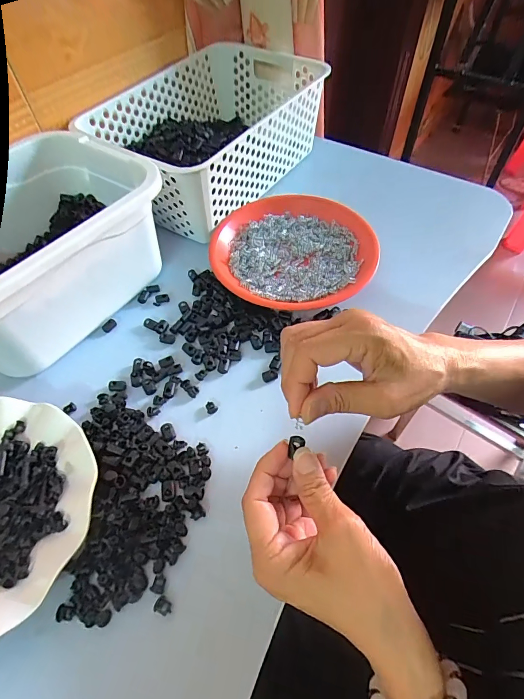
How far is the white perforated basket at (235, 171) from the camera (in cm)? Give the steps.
Opposite edges: (153, 214), (327, 65)
Physical span ≈ 32.3 cm
Span in pixels = sqrt((327 - 153)^2 + (214 - 65)^2) = 229 px
Focal length ≈ 380 px
Distance from the camera = focal length * physical span / span in pixels = 380 * 32.3 / 229 = 53.6 cm
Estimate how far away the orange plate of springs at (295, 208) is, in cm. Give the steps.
Opposite edges: (208, 252), (380, 252)
Physical span ≈ 21.1 cm
Span in pixels = 380 - 208 = 172 px
Distance from the camera = focal length * physical span / span in pixels = 380 * 21.1 / 172 = 46.6 cm
